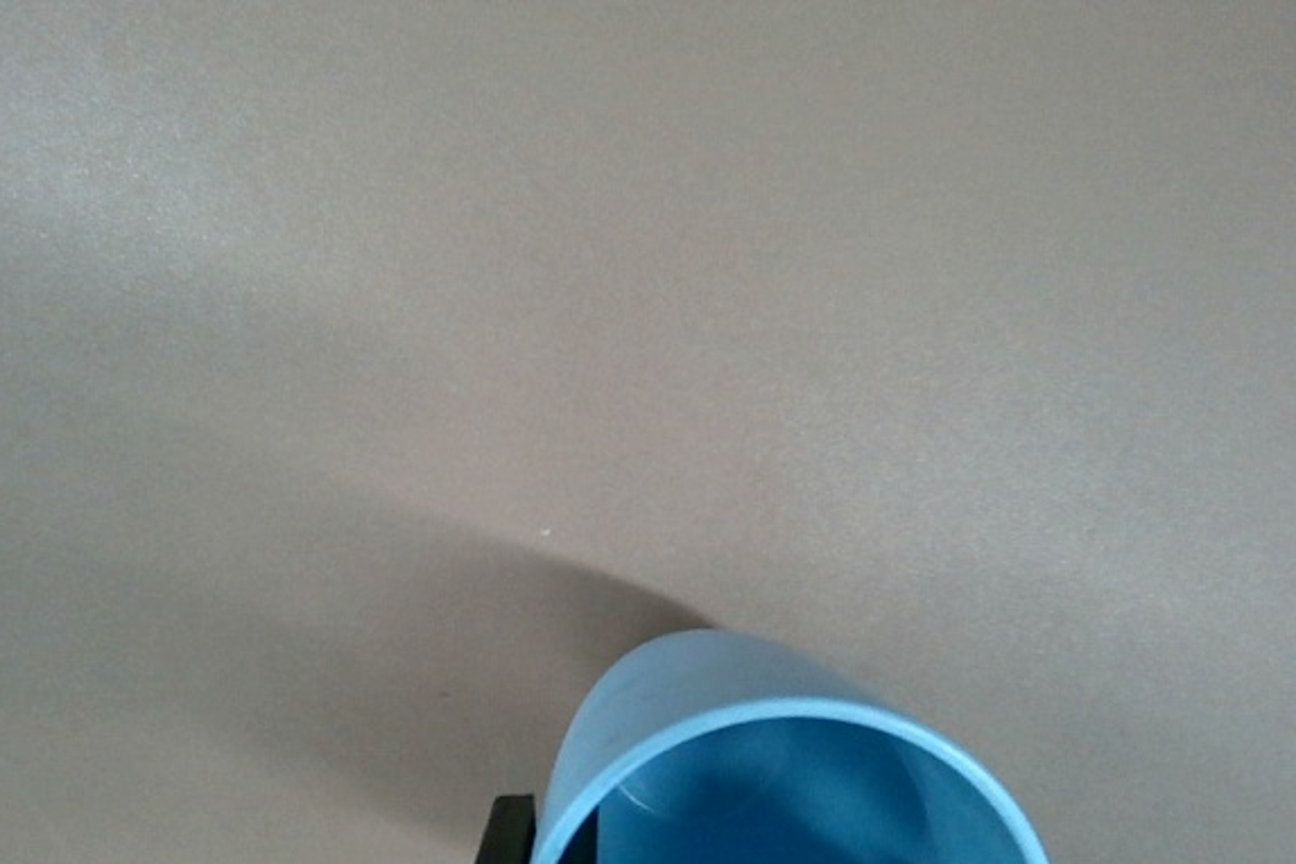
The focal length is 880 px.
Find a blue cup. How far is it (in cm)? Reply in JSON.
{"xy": [817, 849], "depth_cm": 18.9}
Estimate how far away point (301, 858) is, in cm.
21.6
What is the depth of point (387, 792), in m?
0.214
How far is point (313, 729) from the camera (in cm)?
21.2
